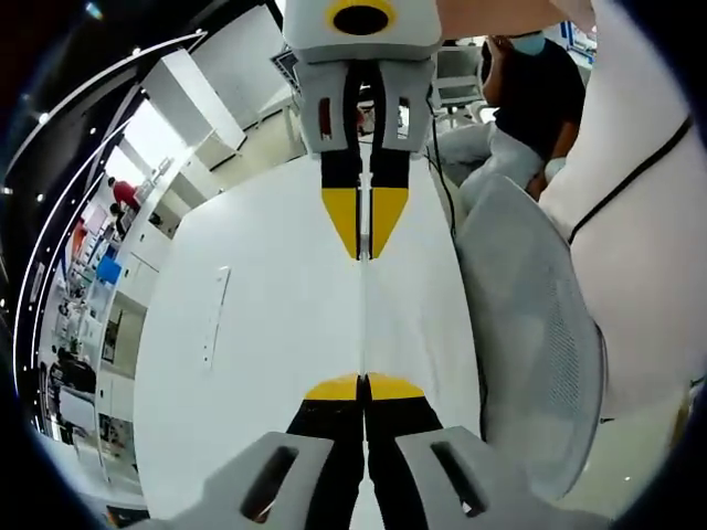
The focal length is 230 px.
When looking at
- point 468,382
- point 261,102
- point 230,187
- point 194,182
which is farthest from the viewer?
point 261,102

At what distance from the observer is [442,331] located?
0.345m

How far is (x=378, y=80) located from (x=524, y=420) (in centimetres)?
39.4

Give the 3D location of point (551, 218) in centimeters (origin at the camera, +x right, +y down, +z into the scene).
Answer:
(25.2, -6.2, 22.6)

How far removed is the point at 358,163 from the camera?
0.128 m

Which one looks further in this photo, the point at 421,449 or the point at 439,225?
the point at 439,225

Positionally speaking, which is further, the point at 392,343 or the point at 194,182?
the point at 194,182

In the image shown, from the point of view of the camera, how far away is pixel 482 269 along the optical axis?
0.345m

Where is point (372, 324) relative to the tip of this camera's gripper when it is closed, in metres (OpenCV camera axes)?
(0.025, 0.050, 0.267)

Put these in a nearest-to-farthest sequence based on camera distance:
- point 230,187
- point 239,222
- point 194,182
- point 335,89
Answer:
point 335,89, point 239,222, point 194,182, point 230,187

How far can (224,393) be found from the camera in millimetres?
404

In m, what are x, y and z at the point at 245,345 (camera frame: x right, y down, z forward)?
(-0.252, 0.176, 0.452)

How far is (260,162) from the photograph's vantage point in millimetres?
2745

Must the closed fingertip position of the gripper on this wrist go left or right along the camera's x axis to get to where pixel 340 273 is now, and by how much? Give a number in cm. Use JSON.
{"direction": "left", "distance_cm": 3.5}

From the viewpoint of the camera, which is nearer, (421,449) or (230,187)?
(421,449)

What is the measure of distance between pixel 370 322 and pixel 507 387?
25.2cm

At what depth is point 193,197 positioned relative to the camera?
2.509m

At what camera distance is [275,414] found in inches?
13.88

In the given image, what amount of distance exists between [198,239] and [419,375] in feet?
2.980

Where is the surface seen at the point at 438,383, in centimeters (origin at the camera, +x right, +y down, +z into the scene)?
(11.8, 17.8, 30.6)

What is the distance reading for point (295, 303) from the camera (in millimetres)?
465

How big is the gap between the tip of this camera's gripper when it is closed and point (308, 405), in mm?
52

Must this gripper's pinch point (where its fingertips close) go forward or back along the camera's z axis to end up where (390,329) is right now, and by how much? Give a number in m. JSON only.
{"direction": "forward", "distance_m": 0.252}

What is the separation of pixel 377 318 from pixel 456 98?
1.809m

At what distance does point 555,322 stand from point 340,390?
27.7 centimetres

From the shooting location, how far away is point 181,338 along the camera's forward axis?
0.536m

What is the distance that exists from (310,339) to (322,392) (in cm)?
34.7
